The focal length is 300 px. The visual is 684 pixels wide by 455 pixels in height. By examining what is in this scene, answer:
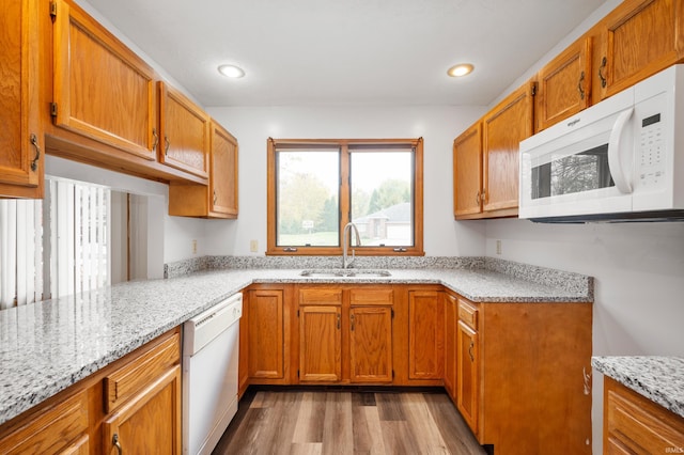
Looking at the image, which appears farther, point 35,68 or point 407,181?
point 407,181

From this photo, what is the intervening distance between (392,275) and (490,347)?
1.00m

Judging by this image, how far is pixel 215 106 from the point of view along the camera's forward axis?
2871 millimetres

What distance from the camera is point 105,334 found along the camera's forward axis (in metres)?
1.06

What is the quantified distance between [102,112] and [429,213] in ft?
8.05

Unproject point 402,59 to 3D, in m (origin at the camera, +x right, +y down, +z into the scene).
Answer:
(0.42, -1.16, 2.09)

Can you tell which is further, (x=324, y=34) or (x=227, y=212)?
(x=227, y=212)

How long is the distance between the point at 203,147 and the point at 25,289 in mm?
1265

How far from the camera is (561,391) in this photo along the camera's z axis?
1.64 metres

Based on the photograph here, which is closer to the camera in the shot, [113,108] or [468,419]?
[113,108]

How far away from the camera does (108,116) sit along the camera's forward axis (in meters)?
1.31

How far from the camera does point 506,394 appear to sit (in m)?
1.66

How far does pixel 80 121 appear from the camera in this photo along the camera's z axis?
1172mm

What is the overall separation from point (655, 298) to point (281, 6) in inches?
89.8

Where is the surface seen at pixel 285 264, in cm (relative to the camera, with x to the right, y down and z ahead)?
(-53, 35, 286)

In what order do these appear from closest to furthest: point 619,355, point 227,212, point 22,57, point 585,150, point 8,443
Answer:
point 8,443 < point 22,57 < point 585,150 < point 619,355 < point 227,212

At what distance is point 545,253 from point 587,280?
0.39 m

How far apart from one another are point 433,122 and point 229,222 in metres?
2.16

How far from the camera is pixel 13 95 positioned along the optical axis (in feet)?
3.17

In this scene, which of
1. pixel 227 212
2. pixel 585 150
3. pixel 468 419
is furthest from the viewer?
pixel 227 212

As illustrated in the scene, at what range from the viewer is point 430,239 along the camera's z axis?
286cm

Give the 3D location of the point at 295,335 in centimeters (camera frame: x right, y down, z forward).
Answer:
(-36, 83, 233)

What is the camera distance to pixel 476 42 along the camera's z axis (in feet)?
6.24
